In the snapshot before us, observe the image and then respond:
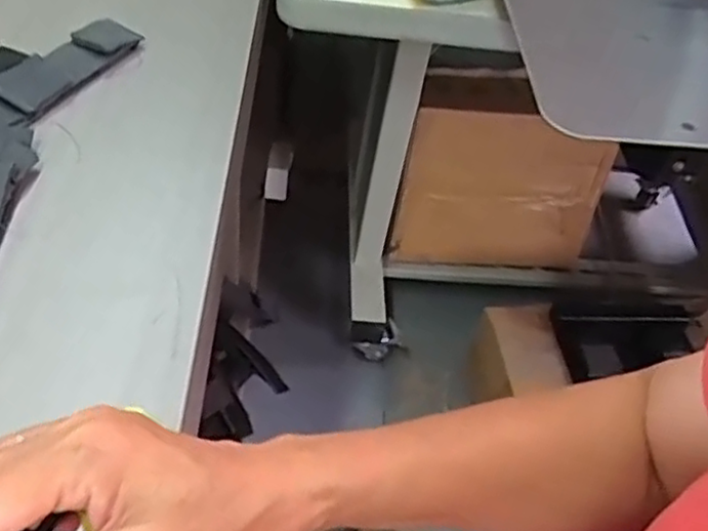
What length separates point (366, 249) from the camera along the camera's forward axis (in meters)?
1.295

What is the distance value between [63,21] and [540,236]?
90.6cm

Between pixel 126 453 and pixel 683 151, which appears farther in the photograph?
pixel 683 151

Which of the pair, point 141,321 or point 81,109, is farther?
point 81,109

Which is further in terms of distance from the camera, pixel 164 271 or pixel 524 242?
pixel 524 242

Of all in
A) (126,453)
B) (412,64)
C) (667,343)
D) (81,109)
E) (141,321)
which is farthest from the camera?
(667,343)

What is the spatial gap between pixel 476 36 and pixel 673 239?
1.046 meters

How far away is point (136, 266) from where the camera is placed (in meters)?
0.505

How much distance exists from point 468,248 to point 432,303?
0.139 meters

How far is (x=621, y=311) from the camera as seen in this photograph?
3.970 feet

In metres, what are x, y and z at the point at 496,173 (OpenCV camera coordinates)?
(0.240, -0.155, 1.223)

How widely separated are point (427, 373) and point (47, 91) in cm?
90.3

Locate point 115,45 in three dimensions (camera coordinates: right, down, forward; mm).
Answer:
(-220, -203, 652)

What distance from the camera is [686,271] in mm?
1402

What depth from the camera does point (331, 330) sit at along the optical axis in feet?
4.513

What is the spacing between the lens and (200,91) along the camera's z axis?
0.643 meters

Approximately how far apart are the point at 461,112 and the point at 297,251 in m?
0.430

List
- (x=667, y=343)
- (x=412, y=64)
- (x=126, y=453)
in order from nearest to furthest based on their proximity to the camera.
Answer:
(x=126, y=453), (x=412, y=64), (x=667, y=343)

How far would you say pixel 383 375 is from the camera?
1.336m

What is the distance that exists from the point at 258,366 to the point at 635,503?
2.416 ft

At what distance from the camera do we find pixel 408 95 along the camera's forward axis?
108.9 cm

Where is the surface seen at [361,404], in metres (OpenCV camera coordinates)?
(0.013, 0.250, 1.293)

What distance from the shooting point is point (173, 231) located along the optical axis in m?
0.526
